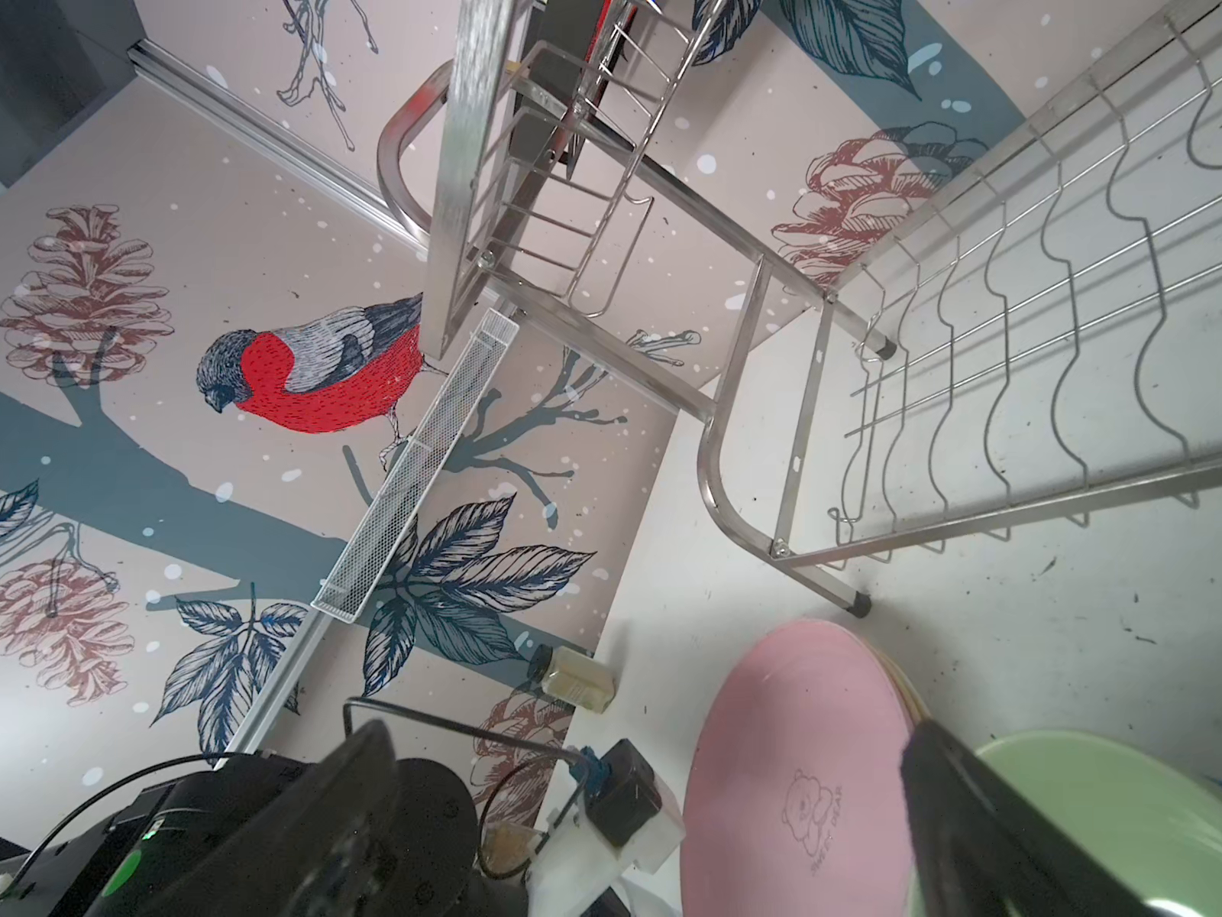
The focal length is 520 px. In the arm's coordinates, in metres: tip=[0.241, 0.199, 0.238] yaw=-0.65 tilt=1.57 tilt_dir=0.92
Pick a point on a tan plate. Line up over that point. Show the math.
Tan plate: pixel (901, 688)
Going straight down, the gripper lands: below the picture
Gap right in the picture ≈ -0.034 m
Gap up in the picture ≈ 0.125 m
Picture right, in the arm's axes = (cos(yaw), sin(yaw)) = (cos(-0.65), sin(-0.65)) = (0.796, -0.605)
Picture up, in the arm's axes = (-sin(yaw), cos(yaw)) = (0.605, 0.796)
Move = gap right · picture right + gap up · picture up = -0.034 · (0.796, -0.605) + 0.125 · (0.605, 0.796) = (0.049, 0.120) m
New position = tip + move = (0.241, 0.199) + (0.049, 0.120) = (0.290, 0.319) m
Distance to move = √(0.049² + 0.120²) = 0.130 m
Lined up to begin with (within 0.02 m)? 0.130 ≥ 0.02, so no
